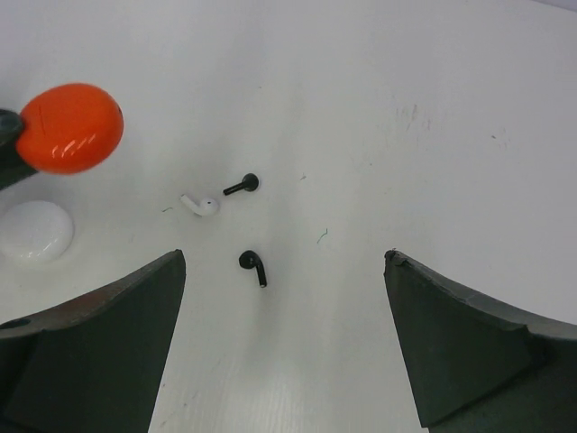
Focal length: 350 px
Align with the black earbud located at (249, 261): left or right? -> Left
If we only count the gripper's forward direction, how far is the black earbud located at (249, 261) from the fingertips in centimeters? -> Approximately 7.2 cm
